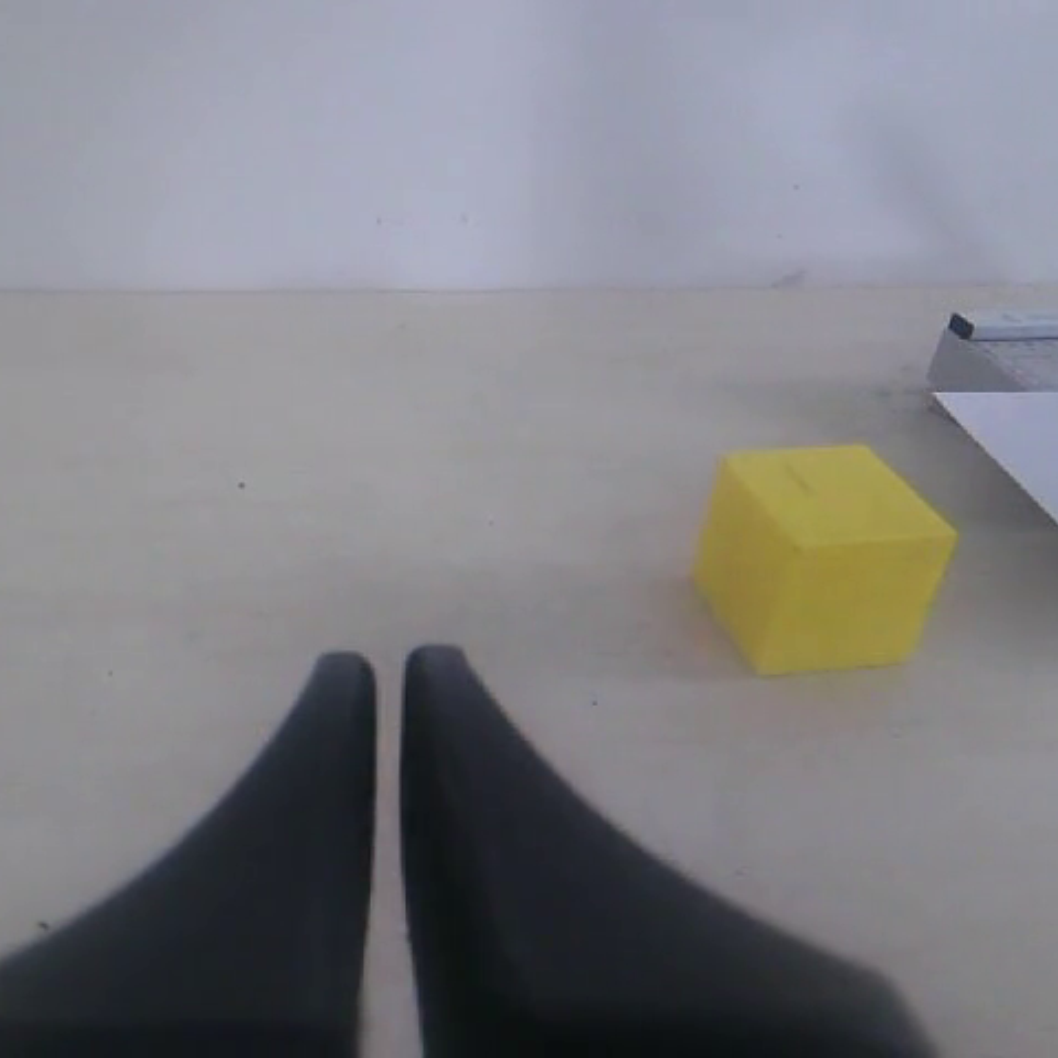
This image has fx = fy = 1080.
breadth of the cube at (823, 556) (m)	0.091
